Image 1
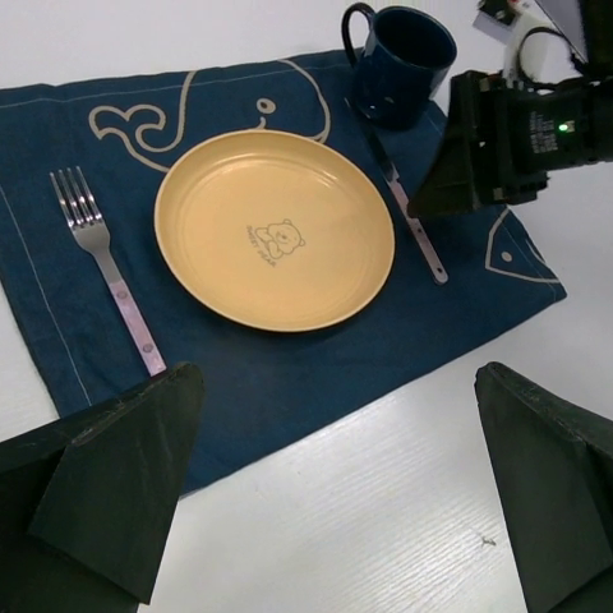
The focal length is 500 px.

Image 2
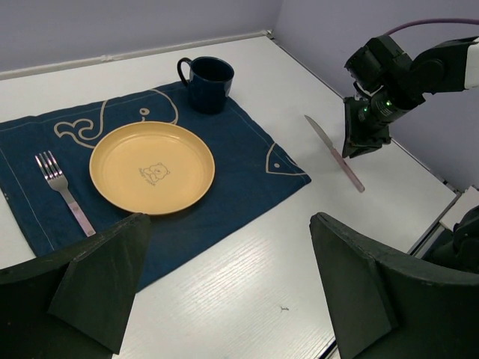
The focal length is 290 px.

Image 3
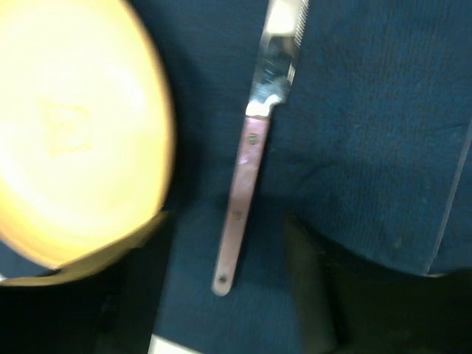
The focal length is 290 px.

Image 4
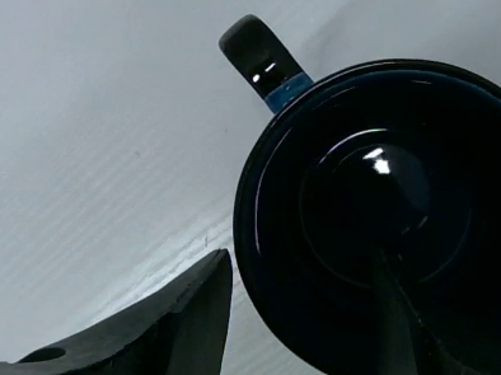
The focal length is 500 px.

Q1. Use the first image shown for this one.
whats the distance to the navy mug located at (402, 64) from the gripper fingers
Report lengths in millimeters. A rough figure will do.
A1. 403 millimeters in a straight line.

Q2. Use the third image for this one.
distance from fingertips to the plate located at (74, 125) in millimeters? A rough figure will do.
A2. 128 millimeters from the fingertips.

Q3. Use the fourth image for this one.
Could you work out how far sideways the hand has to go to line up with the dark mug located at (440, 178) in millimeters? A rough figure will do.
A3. My estimate is 46 millimeters right.

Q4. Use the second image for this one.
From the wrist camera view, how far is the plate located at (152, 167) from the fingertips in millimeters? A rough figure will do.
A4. Close to 384 millimeters.

